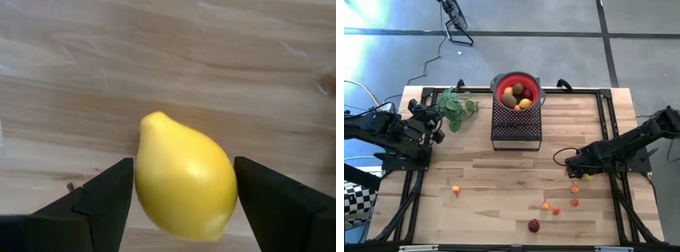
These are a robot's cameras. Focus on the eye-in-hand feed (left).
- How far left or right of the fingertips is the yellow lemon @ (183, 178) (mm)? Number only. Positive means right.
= -4
